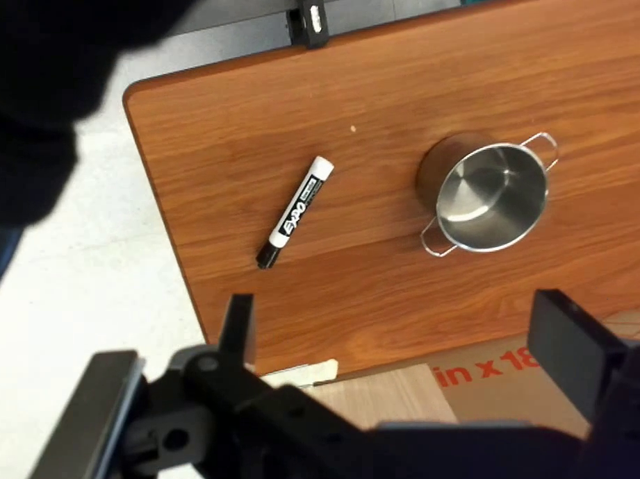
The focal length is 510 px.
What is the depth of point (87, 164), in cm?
121.8
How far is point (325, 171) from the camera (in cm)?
45.6
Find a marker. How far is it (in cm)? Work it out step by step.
Pixel: (295, 213)
Edges: (259, 267), (326, 159)
Size in pixels = sqrt((326 - 259)**2 + (267 - 159)**2) = 127 px
Physical size ~ 12.4 cm
Distance = focal length * physical size / size in pixels = 510 * 12.4 / 127 = 49.8 cm
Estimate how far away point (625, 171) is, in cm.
49.4
